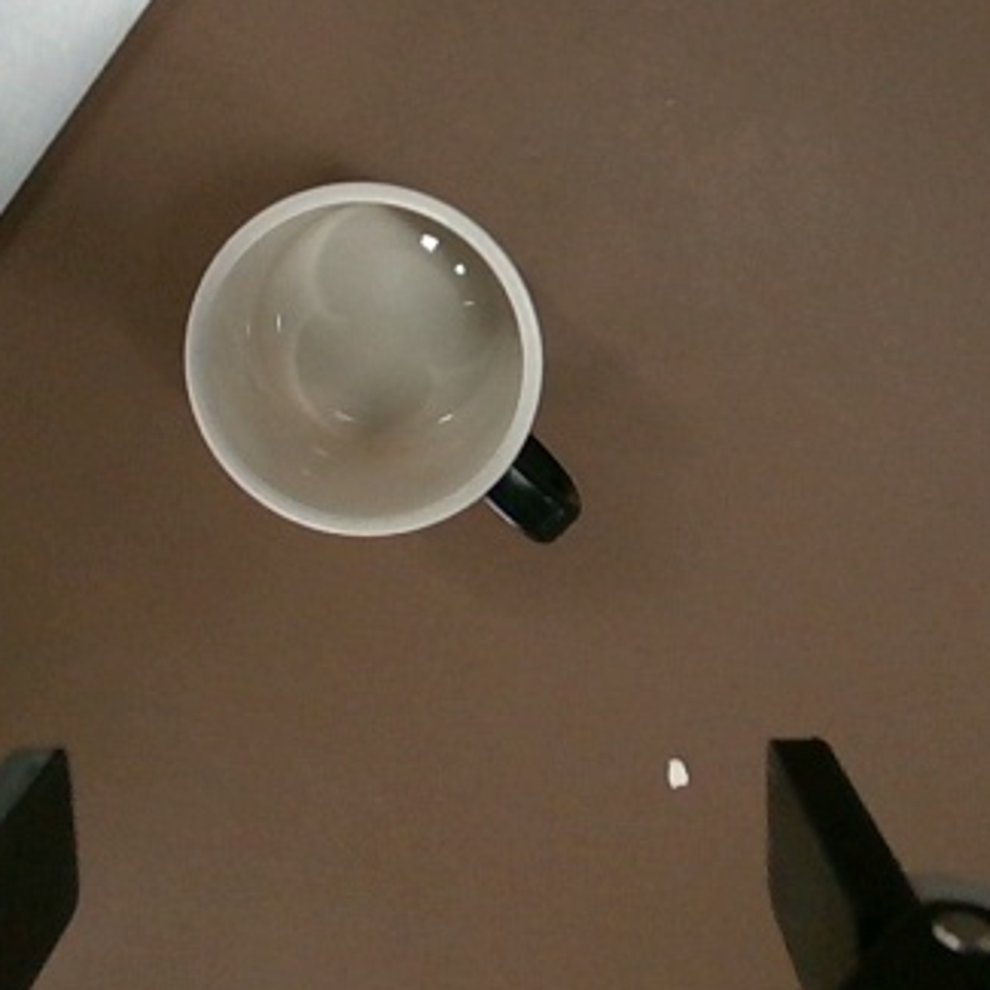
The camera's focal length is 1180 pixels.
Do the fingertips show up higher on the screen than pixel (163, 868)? Yes.
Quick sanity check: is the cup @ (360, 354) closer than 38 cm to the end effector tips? Yes
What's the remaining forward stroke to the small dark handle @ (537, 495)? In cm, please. The small dark handle @ (537, 495) is 17.2 cm ahead.
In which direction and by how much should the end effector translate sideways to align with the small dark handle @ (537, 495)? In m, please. I'd say 0.023 m right.
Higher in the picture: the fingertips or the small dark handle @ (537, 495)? The small dark handle @ (537, 495) is higher in the picture.
